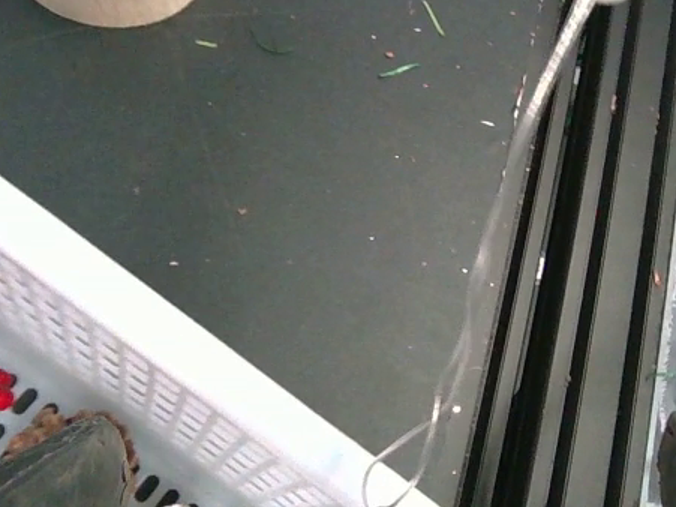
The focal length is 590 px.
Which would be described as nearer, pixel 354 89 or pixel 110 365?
pixel 110 365

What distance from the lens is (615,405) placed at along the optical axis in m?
0.278

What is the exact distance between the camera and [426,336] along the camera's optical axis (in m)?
0.273

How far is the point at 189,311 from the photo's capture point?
26.0 cm

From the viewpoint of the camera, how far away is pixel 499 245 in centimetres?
29.2

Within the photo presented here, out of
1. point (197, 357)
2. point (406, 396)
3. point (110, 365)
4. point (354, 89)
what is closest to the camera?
point (197, 357)

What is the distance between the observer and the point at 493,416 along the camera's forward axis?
273mm

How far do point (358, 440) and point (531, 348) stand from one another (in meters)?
0.098

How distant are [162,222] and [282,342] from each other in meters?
0.074

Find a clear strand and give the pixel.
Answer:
[489, 239]

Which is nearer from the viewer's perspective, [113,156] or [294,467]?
[294,467]

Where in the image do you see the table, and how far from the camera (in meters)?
(317, 141), 0.287 meters

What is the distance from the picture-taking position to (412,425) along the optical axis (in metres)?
0.263

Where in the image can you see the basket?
(302, 441)

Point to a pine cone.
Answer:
(54, 429)

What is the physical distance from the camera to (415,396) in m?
0.266

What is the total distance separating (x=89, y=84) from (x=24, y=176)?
0.050 metres

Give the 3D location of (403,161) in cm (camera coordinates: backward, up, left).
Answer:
(-29.2, 4.6, -3.3)

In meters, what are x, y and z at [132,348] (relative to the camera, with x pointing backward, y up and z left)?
(-0.154, -0.024, 0.052)

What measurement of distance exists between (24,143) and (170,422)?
0.472 feet

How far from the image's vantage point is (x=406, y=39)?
0.309 m
